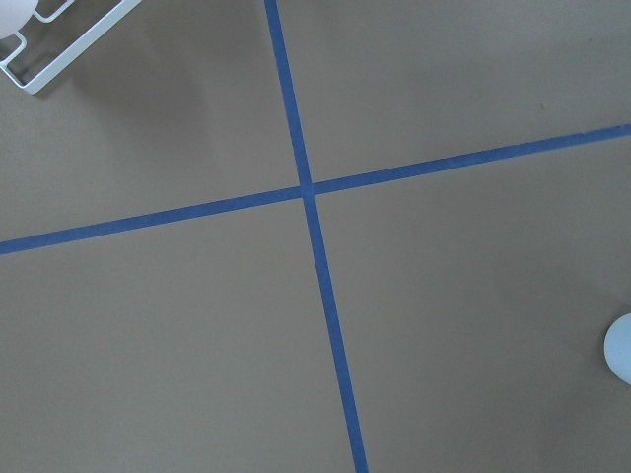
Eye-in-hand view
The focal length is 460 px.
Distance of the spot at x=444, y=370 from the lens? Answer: About 0.367 metres
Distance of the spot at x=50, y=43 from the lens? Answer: About 0.373 metres
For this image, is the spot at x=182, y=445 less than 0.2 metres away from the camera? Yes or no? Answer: No
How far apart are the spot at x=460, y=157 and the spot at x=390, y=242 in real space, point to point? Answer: About 0.091 metres
